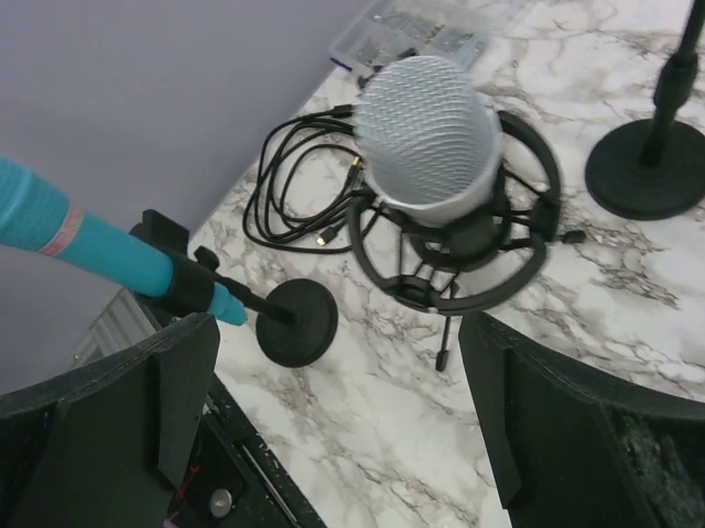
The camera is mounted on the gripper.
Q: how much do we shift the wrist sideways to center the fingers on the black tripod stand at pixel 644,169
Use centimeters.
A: Right 28.8 centimeters
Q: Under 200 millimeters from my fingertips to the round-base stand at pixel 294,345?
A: No
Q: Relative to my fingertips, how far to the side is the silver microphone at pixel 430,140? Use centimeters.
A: Right 2.9 centimeters
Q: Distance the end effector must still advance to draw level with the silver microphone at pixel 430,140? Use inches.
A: 1.3 inches
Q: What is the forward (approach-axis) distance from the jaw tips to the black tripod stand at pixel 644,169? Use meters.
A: 0.255 meters
